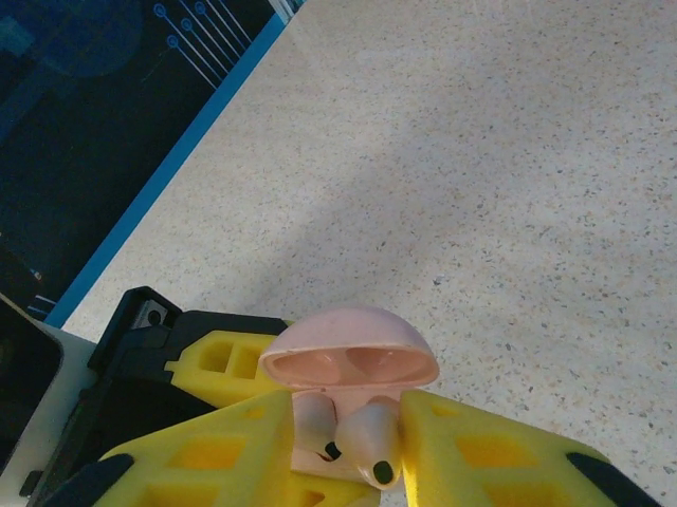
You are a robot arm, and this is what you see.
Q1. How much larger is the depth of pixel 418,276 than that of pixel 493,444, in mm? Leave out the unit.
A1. 260

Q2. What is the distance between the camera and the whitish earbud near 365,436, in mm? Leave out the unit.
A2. 91

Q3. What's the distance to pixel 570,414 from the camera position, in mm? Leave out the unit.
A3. 236

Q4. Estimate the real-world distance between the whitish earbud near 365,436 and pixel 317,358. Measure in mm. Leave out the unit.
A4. 23

